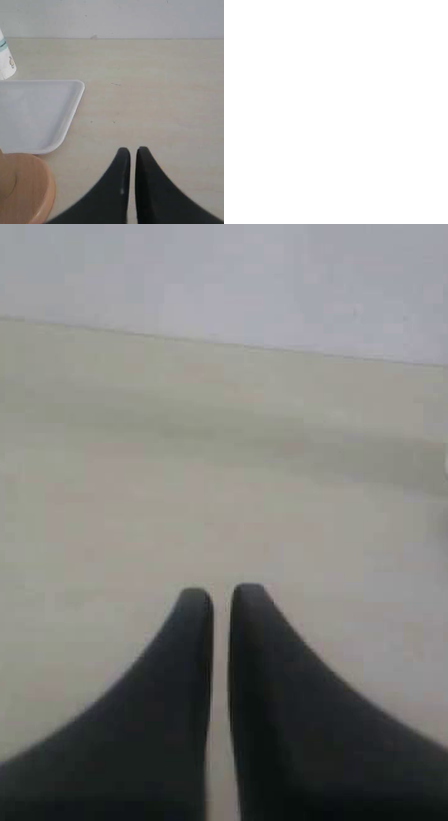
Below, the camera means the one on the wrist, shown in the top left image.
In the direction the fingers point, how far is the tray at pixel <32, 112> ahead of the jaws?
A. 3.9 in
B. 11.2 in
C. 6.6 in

B.

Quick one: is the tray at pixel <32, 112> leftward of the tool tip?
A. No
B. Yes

B.

